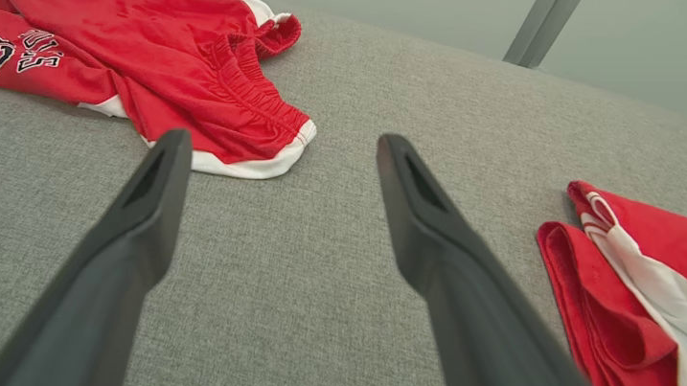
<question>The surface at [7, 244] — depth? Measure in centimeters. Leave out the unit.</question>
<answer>20.0</answer>
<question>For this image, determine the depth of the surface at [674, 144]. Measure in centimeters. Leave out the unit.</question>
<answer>45.1</answer>
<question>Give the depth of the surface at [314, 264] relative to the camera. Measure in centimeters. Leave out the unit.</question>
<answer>24.5</answer>
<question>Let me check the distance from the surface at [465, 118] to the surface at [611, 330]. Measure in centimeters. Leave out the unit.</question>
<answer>17.1</answer>
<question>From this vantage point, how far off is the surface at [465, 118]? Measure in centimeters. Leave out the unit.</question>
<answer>37.4</answer>
